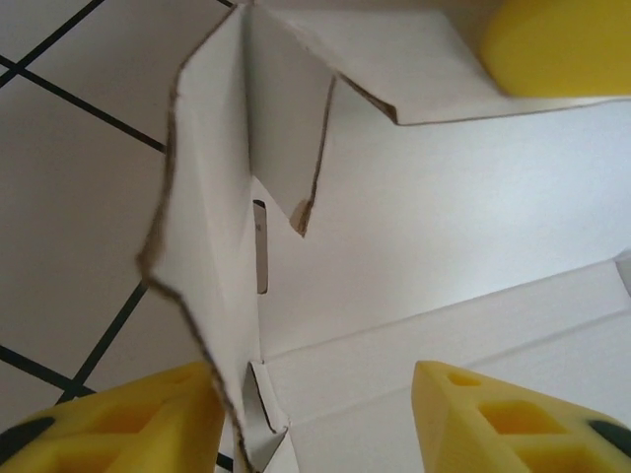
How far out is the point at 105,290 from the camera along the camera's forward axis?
0.150 metres

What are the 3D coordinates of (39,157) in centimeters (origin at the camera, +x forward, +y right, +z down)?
(16.1, -11.4, -3.4)

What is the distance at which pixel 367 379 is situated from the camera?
164 millimetres

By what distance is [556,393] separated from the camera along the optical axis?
185mm

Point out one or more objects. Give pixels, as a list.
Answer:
- upright side wall (207,227)

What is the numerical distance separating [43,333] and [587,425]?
0.162m

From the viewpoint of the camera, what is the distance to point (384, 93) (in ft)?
0.200

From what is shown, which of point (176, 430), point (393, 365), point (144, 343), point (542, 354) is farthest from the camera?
point (542, 354)

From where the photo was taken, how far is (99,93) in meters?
0.178

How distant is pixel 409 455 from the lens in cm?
15.8

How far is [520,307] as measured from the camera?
0.196 meters

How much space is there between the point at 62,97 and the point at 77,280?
0.282 feet

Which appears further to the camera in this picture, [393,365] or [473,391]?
[393,365]

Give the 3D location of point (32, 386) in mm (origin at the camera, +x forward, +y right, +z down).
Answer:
(133, -97, 51)

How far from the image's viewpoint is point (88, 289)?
14.9 cm

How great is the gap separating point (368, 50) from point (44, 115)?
0.165m

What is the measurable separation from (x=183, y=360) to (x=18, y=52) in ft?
0.516

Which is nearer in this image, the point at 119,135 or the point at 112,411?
the point at 112,411
